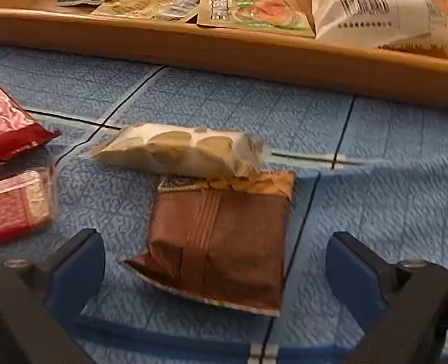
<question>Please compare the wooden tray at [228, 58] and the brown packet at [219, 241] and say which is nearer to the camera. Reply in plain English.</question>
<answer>Closer: the brown packet</answer>
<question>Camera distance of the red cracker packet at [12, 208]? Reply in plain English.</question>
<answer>It's about 18.0 centimetres away.</answer>
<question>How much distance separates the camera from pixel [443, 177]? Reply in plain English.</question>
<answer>18.3 centimetres.</answer>
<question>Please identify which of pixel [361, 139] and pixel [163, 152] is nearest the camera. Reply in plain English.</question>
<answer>Pixel [163, 152] is closest.</answer>
